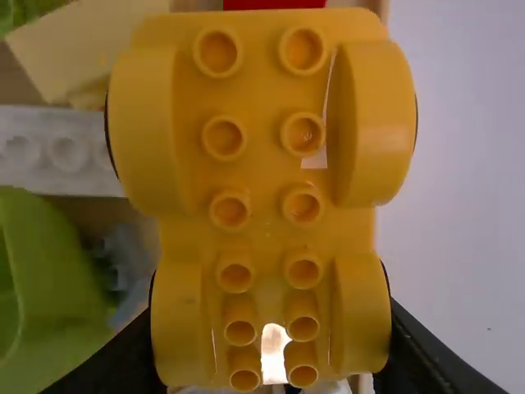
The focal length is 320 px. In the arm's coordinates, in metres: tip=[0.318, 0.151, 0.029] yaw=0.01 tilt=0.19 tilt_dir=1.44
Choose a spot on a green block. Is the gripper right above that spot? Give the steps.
Green block: pixel (41, 272)
Spot straight below the gripper: (271, 316)
Gap right in the picture ≈ -0.072 m
Gap up in the picture ≈ 0.011 m
Picture right, in the arm's axes = (cos(yaw), sin(yaw)) = (cos(0.01), sin(0.01)) = (1.000, 0.010)
Picture up, in the arm's axes = (-sin(yaw), cos(yaw)) = (-0.010, 1.000)
Move = gap right · picture right + gap up · picture up = -0.072 · (1.000, 0.010) + 0.011 · (-0.010, 1.000) = (-0.072, 0.010) m
Goal = tip + move = (0.318, 0.151) + (-0.072, 0.010) = (0.246, 0.161) m
Length of the move = √((-0.072)² + 0.010²) = 0.073 m
Lined up (within 0.02 m)? 0.073 ≥ 0.02, so no
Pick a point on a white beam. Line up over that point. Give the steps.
White beam: pixel (61, 151)
Spot straight below the gripper: (271, 316)
Gap right in the picture ≈ -0.076 m
Gap up in the picture ≈ 0.045 m
Picture right, in the arm's axes = (cos(yaw), sin(yaw)) = (cos(0.01), sin(0.01)) = (1.000, 0.010)
Picture up, in the arm's axes = (-sin(yaw), cos(yaw)) = (-0.010, 1.000)
Move = gap right · picture right + gap up · picture up = -0.076 · (1.000, 0.010) + 0.045 · (-0.010, 1.000) = (-0.076, 0.044) m
Goal = tip + move = (0.318, 0.151) + (-0.076, 0.044) = (0.242, 0.195) m
Length of the move = √((-0.076)² + 0.044²) = 0.088 m
Lined up before the move (within 0.02 m)? 0.088 ≥ 0.02, so no
